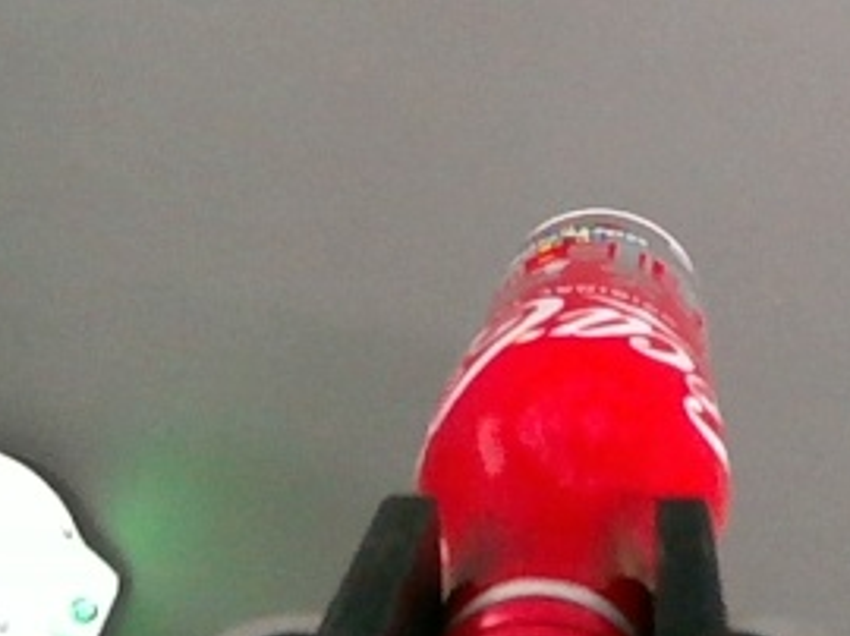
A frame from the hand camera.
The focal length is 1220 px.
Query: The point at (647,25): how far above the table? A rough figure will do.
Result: 0 millimetres.
